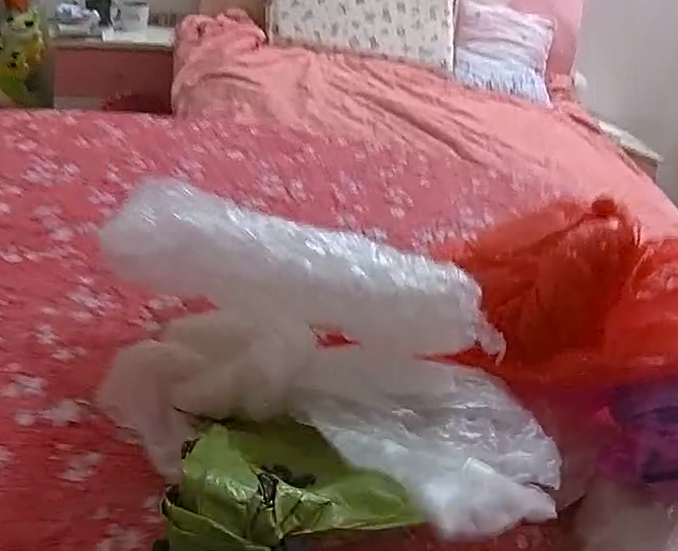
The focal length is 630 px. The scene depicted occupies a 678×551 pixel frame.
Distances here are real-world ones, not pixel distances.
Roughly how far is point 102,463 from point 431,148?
1350 millimetres

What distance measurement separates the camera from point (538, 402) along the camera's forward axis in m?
0.201

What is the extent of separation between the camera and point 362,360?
17.4 cm

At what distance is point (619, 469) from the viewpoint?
0.179 m

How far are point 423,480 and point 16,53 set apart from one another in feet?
7.473

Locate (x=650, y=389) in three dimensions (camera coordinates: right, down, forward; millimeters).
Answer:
(99, 30, 178)

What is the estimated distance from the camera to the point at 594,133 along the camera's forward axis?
2.177m

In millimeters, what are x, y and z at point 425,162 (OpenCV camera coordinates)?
(69, -90, 488)

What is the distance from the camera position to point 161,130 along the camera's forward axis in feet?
1.371

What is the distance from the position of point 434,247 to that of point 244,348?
7.83 inches

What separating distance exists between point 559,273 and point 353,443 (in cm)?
10.7

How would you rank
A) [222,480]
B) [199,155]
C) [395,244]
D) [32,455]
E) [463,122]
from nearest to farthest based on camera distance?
[222,480] → [32,455] → [395,244] → [199,155] → [463,122]

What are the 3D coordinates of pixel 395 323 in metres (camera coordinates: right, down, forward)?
(0.015, 0.013, 0.167)

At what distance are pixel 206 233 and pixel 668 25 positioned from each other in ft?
10.477

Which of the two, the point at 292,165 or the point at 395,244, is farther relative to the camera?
the point at 292,165

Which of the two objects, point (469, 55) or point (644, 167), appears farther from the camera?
point (644, 167)

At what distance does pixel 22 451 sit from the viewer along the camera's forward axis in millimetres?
168

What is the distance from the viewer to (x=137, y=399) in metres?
0.187

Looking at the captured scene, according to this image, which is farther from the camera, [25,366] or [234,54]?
[234,54]

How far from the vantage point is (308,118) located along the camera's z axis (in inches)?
54.67

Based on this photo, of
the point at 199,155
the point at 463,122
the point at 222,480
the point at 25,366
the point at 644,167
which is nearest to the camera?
the point at 222,480

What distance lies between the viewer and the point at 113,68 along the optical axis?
189.0 centimetres

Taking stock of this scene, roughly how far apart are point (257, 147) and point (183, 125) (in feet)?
0.192
